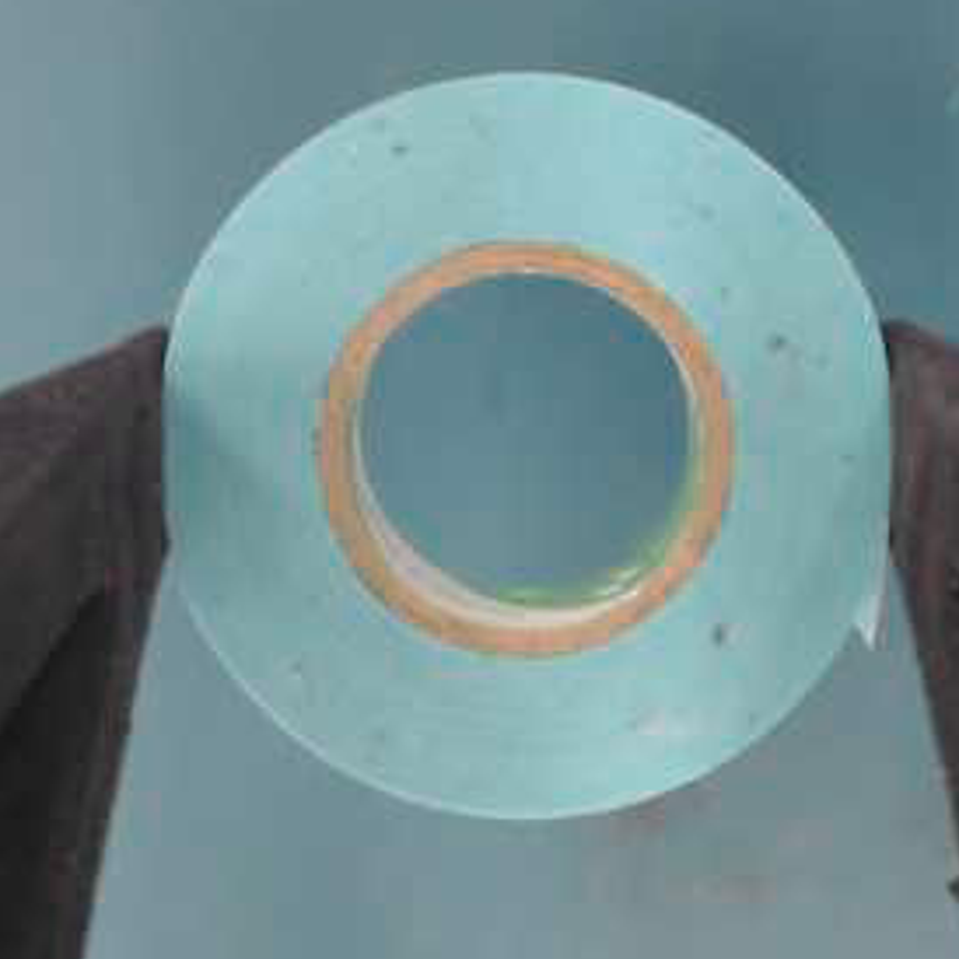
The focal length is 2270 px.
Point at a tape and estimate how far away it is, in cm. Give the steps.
Pixel: (463, 698)
Endpoints: (526, 75), (526, 817)
Size in the image = 817 - 75 = 742 px
Real size ≈ 5.3 cm
Distance = focal length × real size / size in the image = 2270 × 5.3 / 742 = 16.2 cm
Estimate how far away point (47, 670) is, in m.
0.13
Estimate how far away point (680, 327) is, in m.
0.16
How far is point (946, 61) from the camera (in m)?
0.21
